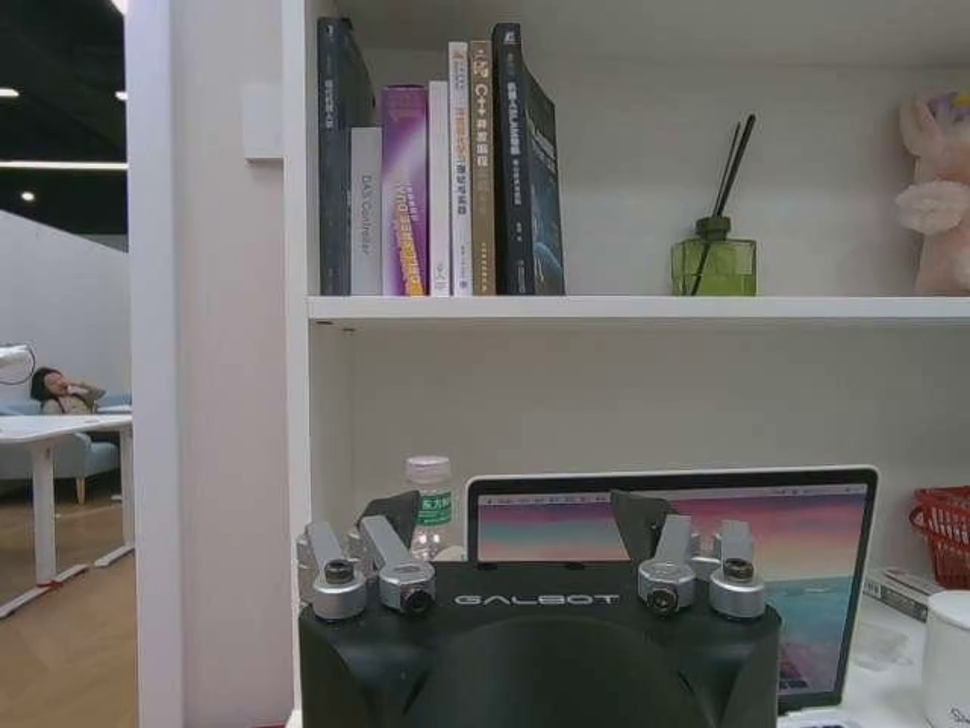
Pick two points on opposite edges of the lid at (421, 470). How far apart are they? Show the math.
Actual size ~ 3.8 cm
Edges: (406, 470), (450, 470)
Apparent size = 450 - 406 = 44 px
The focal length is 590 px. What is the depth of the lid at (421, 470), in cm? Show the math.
Distance from the camera = focal length * actual size / apparent size = 590 * 3.8 / 44 = 51.0 cm
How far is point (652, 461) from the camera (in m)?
0.73
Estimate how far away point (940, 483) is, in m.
0.77
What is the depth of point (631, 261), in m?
0.72
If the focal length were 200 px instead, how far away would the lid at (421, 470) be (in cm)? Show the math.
Distance from the camera = focal length * actual size / apparent size = 200 * 3.8 / 44 = 17.3 cm
